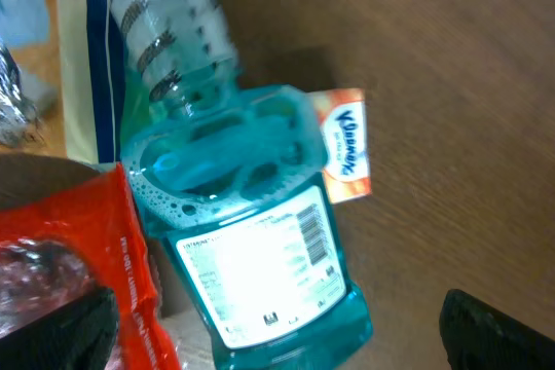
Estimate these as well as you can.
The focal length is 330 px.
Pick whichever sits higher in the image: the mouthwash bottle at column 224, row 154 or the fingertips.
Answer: the mouthwash bottle at column 224, row 154
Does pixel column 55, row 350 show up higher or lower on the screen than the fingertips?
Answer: lower
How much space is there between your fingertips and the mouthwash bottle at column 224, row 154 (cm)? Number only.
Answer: 5.2
